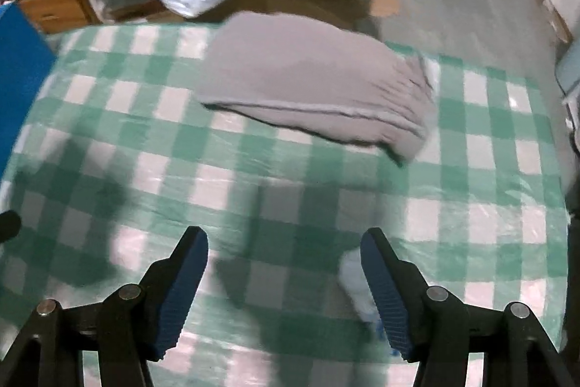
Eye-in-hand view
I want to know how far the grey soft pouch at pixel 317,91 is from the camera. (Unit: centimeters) I'd estimate 22.6 centimeters.
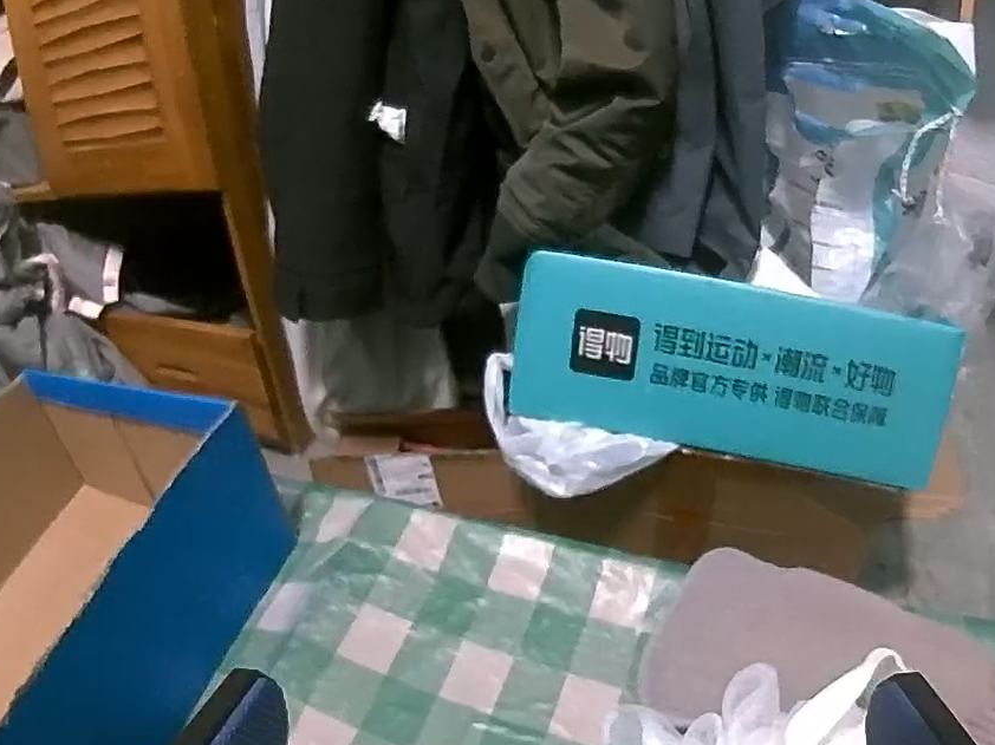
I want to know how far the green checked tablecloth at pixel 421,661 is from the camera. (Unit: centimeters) I'd estimate 37.1 centimeters.
